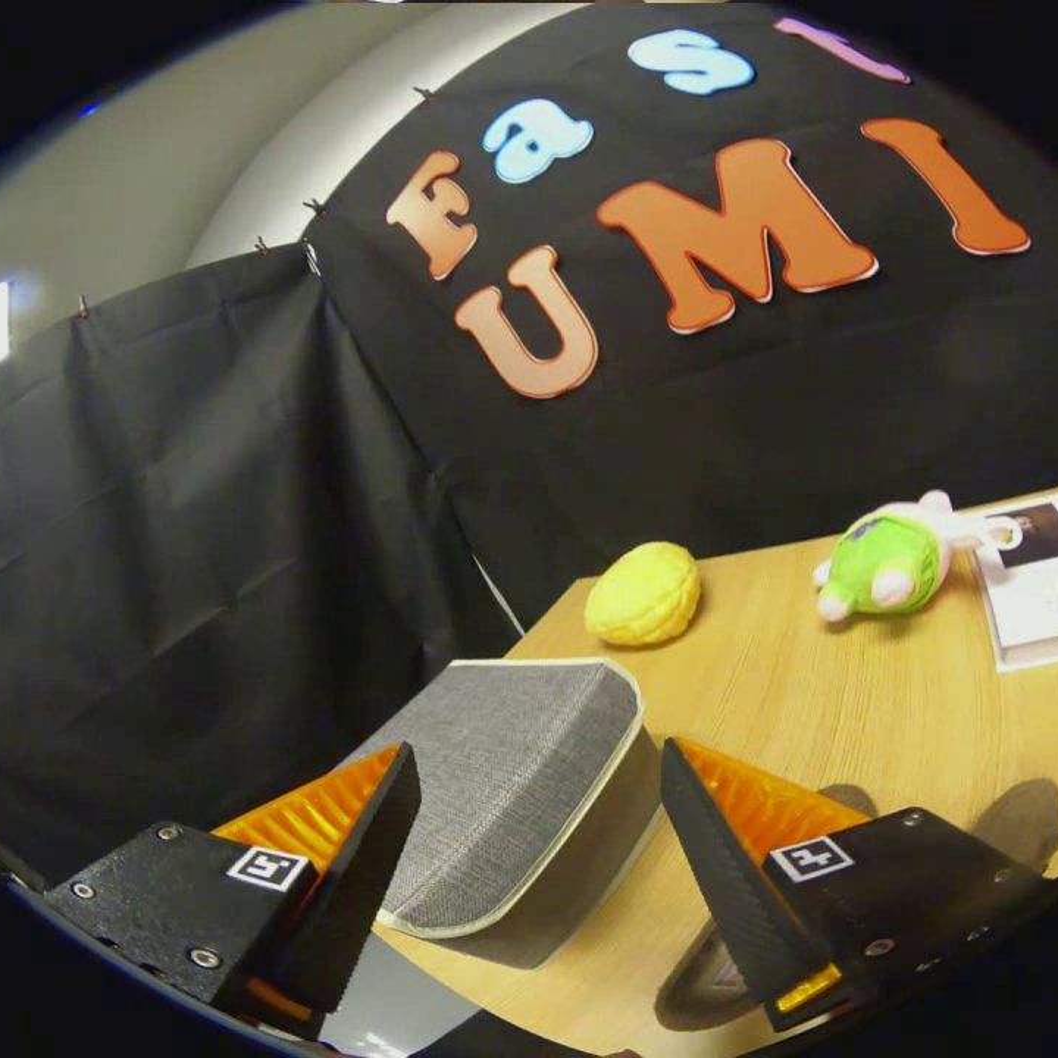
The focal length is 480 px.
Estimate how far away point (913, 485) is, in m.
0.565
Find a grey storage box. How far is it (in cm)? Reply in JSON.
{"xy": [520, 729], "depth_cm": 29.8}
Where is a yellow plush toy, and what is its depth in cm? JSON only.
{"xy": [645, 597], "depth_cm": 58.3}
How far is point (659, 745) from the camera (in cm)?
43.6
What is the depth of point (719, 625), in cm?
58.7
